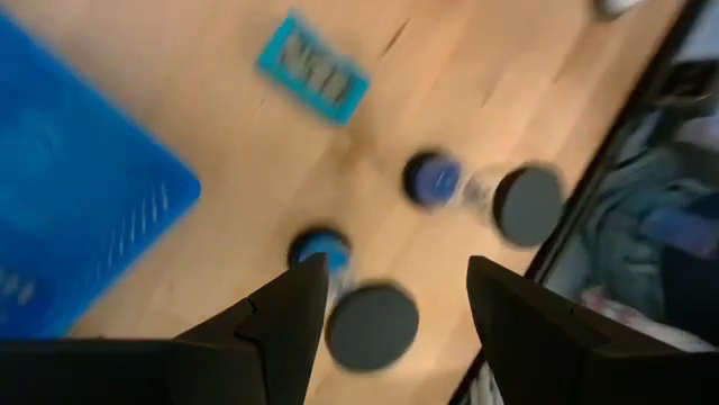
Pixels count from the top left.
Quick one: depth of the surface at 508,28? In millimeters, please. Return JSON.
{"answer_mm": 279}
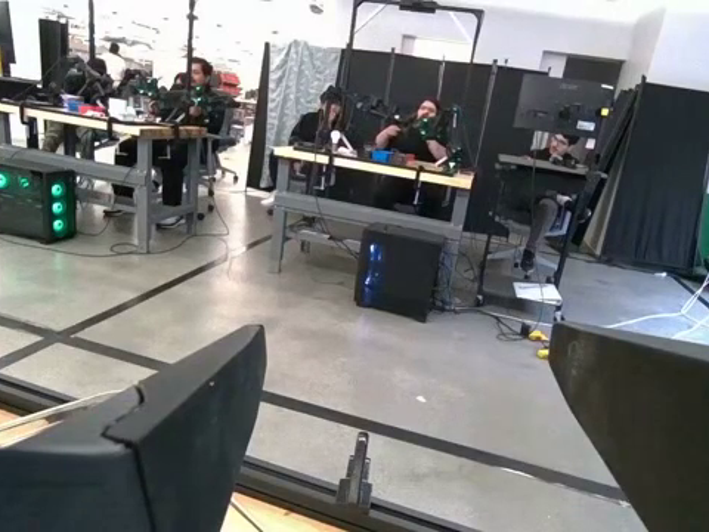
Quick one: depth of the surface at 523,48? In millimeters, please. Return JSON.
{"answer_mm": 5267}
